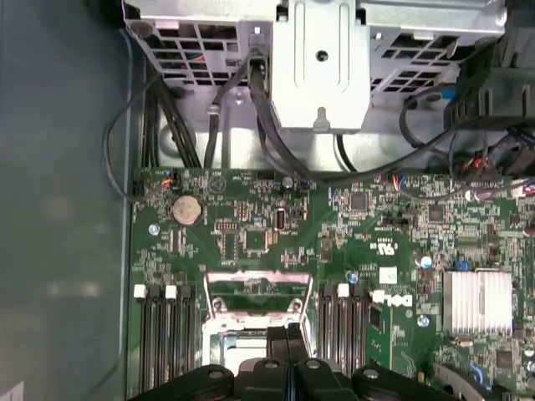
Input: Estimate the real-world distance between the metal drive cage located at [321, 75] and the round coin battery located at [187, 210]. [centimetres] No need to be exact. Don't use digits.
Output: Thirteen centimetres
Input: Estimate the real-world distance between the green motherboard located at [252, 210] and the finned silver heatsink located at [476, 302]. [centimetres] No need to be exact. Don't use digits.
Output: Seventeen centimetres
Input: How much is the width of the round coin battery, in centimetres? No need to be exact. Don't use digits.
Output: Two centimetres
